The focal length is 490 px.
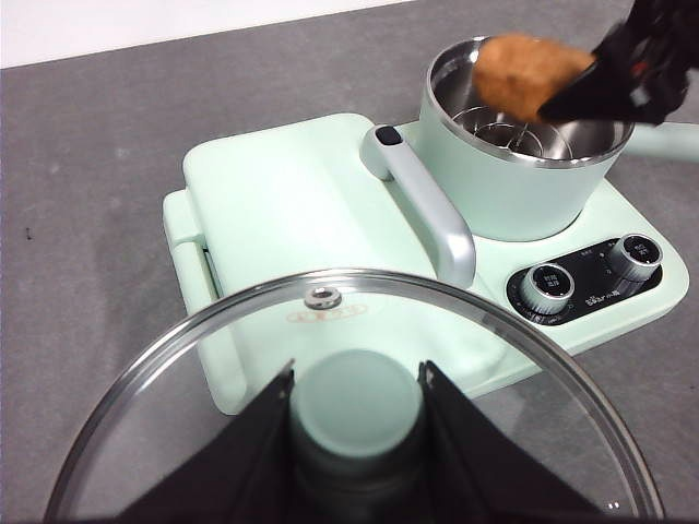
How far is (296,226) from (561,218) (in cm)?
20.4

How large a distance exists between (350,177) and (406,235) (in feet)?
0.24

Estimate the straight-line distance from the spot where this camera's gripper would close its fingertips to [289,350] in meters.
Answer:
0.06

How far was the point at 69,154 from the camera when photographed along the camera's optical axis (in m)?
0.51

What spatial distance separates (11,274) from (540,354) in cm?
43.1

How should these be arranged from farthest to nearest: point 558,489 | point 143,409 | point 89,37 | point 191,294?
1. point 89,37
2. point 191,294
3. point 143,409
4. point 558,489

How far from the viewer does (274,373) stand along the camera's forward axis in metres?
0.18

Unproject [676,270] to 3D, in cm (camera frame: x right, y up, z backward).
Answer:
(24.9, -0.6, -39.0)

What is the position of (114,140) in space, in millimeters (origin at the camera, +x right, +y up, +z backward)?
(-257, 129, -526)

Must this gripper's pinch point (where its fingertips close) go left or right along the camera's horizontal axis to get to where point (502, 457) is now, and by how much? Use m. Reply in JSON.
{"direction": "right", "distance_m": 0.022}

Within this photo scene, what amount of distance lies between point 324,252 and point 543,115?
0.619 ft

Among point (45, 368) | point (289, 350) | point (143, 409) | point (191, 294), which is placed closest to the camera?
point (143, 409)

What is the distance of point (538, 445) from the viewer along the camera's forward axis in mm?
165

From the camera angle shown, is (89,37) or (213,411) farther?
(89,37)

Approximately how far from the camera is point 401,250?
0.35m

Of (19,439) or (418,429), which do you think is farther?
(19,439)

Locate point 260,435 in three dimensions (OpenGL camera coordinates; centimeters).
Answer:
(-1.7, -3.1, -8.8)

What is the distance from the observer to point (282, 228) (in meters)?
0.35

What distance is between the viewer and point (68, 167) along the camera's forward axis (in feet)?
1.63

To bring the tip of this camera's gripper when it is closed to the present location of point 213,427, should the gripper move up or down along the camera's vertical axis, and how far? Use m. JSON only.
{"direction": "down", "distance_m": 0.024}

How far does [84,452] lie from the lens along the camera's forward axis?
141mm

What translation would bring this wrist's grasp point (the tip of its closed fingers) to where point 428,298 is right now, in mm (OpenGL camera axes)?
(26, 16, -64)

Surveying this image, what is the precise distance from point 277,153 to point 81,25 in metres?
0.38

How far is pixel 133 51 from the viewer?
0.63 metres

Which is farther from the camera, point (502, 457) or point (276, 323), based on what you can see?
point (276, 323)

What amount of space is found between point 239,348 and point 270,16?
624 mm

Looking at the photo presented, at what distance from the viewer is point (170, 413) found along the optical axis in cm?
15.8
